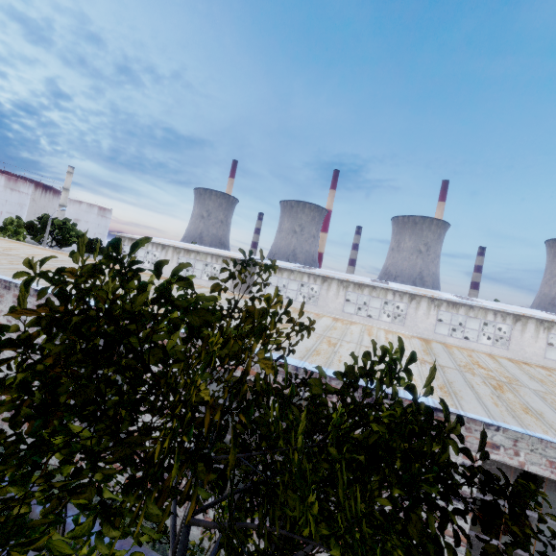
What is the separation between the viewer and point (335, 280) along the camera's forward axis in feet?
96.3

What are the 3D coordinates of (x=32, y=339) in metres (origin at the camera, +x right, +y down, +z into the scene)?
(-1.51, 0.38, 1.92)

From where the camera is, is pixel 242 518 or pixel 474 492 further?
pixel 474 492

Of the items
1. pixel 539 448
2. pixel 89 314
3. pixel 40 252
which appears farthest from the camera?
pixel 40 252

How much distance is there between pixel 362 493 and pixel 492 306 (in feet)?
93.2

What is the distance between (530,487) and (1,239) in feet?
84.1

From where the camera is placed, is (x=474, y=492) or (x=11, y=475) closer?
(x=11, y=475)

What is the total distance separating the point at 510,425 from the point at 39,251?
2143 centimetres

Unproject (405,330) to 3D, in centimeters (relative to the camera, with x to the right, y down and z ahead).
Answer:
(1135, 468, 2720)

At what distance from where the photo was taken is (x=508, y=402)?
7.02 m

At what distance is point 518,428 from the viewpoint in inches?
231

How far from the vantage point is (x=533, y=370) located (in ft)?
32.9

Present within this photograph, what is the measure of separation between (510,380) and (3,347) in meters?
10.9

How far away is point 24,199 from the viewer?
76.8m

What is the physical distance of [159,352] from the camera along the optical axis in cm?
228

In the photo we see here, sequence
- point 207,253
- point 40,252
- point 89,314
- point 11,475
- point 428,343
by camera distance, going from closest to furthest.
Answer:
point 11,475
point 89,314
point 428,343
point 40,252
point 207,253

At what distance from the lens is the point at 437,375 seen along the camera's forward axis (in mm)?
8005

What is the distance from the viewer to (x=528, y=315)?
24125mm

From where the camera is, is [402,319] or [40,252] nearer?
[40,252]

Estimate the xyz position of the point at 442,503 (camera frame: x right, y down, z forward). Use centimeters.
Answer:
(334, 459, 631)

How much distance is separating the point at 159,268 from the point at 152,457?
46.7 inches

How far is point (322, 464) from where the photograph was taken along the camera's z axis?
2179 millimetres

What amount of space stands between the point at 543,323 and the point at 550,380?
19697 mm
